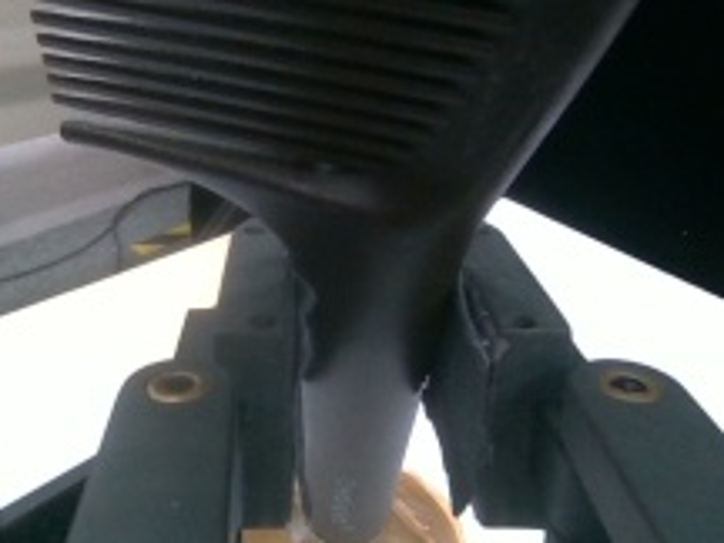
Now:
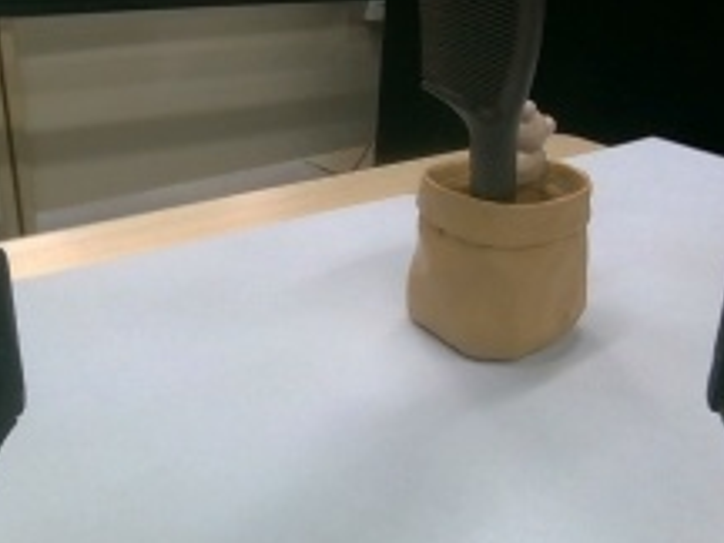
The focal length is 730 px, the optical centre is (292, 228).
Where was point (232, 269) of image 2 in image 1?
out of view
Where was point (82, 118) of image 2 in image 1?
out of view
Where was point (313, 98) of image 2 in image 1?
hidden
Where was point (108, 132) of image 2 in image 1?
out of view
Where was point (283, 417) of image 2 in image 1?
out of view
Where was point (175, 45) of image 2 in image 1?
out of view
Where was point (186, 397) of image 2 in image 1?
out of view
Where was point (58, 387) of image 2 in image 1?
out of view
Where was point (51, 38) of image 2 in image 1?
out of view
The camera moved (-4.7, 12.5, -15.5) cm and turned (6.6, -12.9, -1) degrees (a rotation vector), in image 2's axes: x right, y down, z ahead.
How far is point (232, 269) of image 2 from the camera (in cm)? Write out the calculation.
In image 1: out of view, so can't triangulate
Estimated depth ~ 40.2 cm
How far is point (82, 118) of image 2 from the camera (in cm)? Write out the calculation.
In image 1: out of view, so can't triangulate
Estimated depth ~ 150.3 cm
